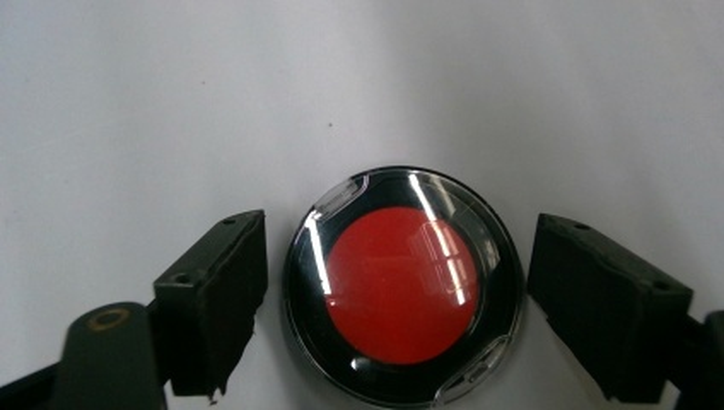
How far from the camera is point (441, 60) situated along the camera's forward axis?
0.387ft

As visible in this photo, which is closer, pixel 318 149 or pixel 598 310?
pixel 598 310

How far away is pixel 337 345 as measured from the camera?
0.092 meters

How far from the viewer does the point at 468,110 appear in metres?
0.114

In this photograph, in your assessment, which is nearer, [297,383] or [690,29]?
[297,383]

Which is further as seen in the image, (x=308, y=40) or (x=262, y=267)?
(x=308, y=40)

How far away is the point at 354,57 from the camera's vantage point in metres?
0.118

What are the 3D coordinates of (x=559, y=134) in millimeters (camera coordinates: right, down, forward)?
(61, -22, 112)

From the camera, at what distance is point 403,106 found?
114 mm

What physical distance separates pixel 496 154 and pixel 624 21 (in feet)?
0.216

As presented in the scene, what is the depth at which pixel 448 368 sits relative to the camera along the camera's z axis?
0.299 feet

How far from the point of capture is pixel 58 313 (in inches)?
3.98

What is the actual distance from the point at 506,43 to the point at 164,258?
12.4cm

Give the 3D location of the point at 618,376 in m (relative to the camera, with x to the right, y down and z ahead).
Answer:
(0.045, 0.030, 0.064)

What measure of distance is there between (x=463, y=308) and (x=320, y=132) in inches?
2.54

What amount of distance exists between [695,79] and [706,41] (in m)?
0.015

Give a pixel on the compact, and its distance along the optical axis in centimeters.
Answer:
[403,284], 9.5 centimeters

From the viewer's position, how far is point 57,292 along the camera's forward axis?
0.336ft
